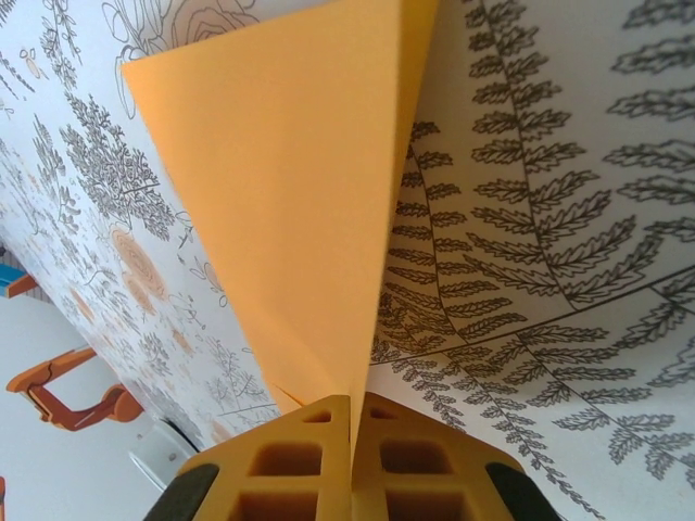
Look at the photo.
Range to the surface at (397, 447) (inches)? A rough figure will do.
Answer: About 3 inches from the camera.
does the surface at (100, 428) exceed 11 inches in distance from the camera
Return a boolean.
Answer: True
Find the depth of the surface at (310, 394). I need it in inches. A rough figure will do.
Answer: Somewhere near 5 inches.
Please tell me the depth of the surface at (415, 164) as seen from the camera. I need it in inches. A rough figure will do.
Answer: Somewhere near 3 inches.
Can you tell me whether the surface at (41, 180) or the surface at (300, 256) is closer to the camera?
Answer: The surface at (300, 256) is closest.
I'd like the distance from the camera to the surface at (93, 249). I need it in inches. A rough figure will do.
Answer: Roughly 10 inches from the viewpoint.
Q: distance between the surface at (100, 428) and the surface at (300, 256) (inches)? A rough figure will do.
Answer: Roughly 28 inches in a straight line.
